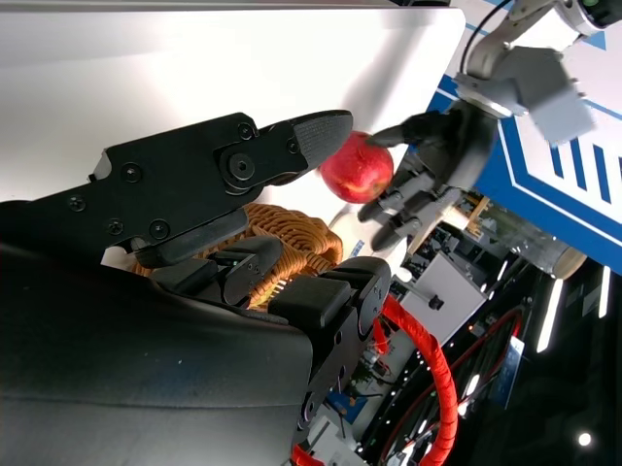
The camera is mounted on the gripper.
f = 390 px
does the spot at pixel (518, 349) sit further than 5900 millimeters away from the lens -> No
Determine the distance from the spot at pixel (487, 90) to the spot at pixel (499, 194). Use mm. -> About 1024 millimeters
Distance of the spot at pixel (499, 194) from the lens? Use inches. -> About 49.1 inches
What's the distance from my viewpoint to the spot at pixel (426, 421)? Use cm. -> About 521.5 centimeters
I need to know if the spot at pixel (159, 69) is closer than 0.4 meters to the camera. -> Yes
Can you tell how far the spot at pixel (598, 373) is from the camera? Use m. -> About 3.503 meters
